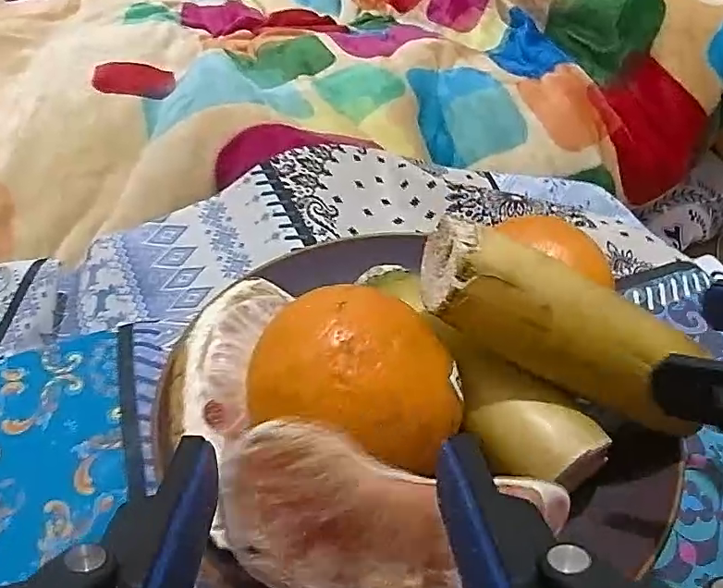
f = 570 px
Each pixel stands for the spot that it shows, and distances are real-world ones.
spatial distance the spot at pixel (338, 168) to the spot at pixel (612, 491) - 278mm.
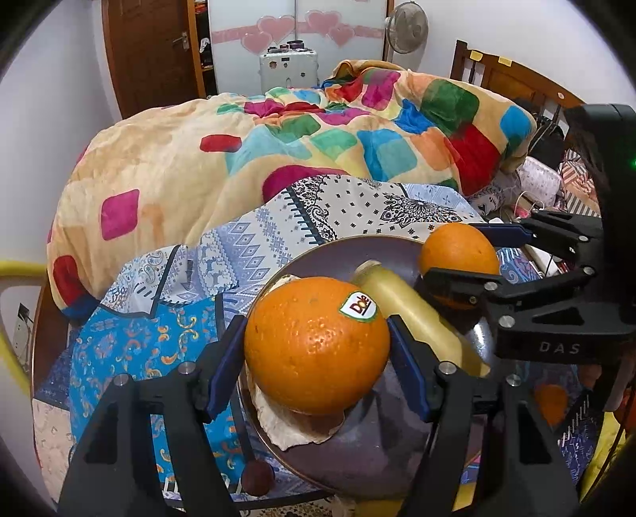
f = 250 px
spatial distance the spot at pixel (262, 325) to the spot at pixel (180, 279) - 246mm.
